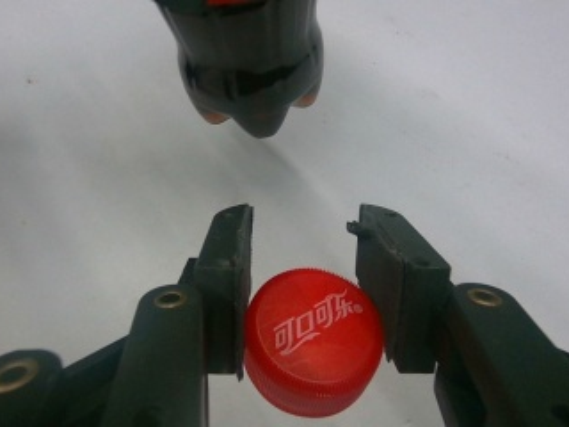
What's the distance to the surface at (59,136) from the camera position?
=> About 25.8cm.
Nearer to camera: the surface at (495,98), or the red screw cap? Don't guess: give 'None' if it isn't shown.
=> The red screw cap.
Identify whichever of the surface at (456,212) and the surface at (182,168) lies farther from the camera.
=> The surface at (182,168).
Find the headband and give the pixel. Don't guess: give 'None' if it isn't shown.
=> None
